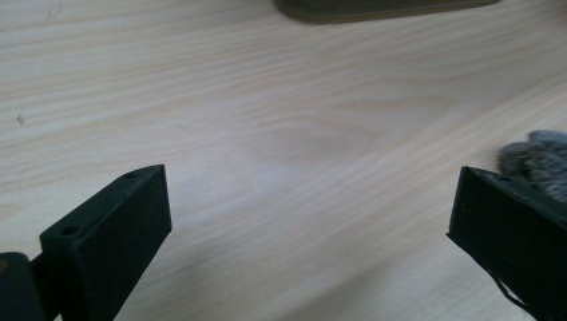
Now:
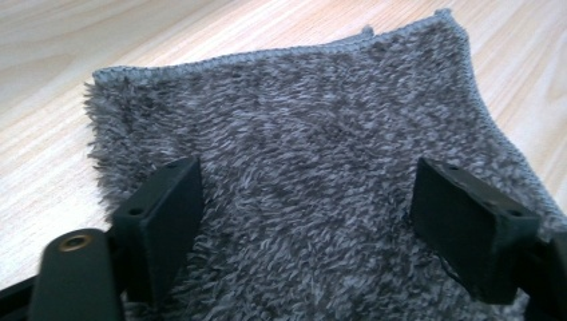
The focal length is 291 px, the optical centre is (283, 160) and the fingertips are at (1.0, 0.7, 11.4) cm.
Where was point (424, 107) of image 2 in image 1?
out of view
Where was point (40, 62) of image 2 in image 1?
[429, 99]
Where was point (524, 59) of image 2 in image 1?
out of view
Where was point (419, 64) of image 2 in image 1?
out of view
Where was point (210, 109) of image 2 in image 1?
out of view
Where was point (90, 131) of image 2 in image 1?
[489, 163]
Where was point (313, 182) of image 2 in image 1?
out of view
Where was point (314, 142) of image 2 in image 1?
out of view
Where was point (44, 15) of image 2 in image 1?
[421, 61]
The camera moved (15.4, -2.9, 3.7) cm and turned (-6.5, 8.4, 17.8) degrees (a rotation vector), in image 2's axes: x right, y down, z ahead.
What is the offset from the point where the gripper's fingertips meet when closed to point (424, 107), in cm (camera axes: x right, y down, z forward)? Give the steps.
In image 1: out of view, so can't triangulate
Depth ≈ 12.5 cm
Right of the camera = (x − centre x) × depth ÷ focal length = (424 − 283) × 12.5 ÷ 291 = 6.1 cm
Down from the camera = (y − centre y) × depth ÷ focal length = (107 − 160) × 12.5 ÷ 291 = -2.3 cm
From the fingertips = (right, down, depth) − fingertips = (6.1, -2.3, 12.5) − (1.0, 0.7, 11.4) = (5.1, -3.0, 1.1) cm
If I closed now, would that point be between the fingertips? no
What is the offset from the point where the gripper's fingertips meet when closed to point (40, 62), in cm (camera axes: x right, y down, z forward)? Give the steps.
In image 1: (429, 99)
Lens distortion: small
Corrected for the turn = (429, 99) rotated by (6.5, -8.4, -17.8) degrees = (354, 33)
Parallax in x = 354 − 40 = 314 px
Pixels from centre = 354 − 283 = 71 px
Depth = (focal length × move right − pixels from centre × move ahead) ÷ parallax = (291 × 15.4 − 71 × 3.7) ÷ 314 = (4481.4 − 262.7) ÷ 314 = 4218.7 ÷ 314 = 13.4 cm
Right of the camera = (x − centre x) × depth ÷ focal length = (40 − 283) × 13.4 ÷ 291 = -11.2 cm
Down from the camera = (y − centre y) × depth ÷ focal length = (62 − 160) × 13.4 ÷ 291 = -4.5 cm
From the fingertips = (right, down, depth) − fingertips = (-11.2, -4.5, 13.4) − (1.0, 0.7, 11.4) = (-12.2, -5.2, 2.0) cm
If I closed now, would that point be between the fingertips? no
